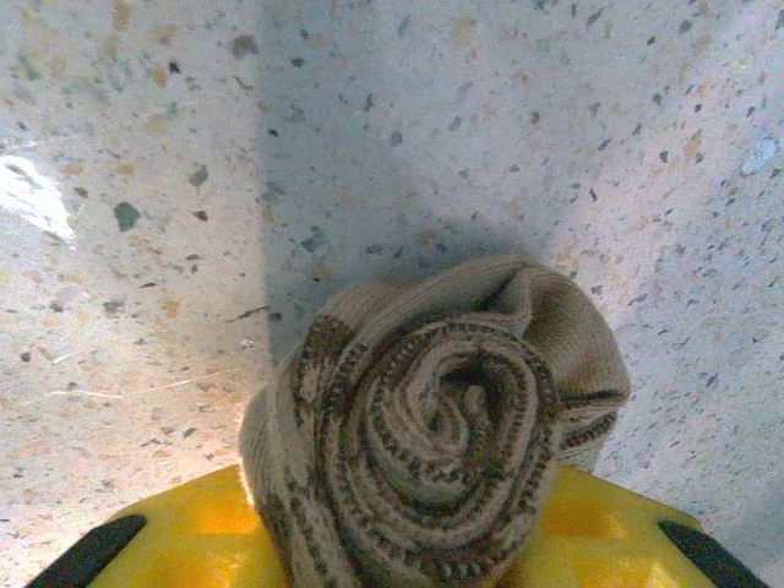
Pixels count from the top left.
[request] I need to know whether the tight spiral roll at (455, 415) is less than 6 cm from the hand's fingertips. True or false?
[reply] True.
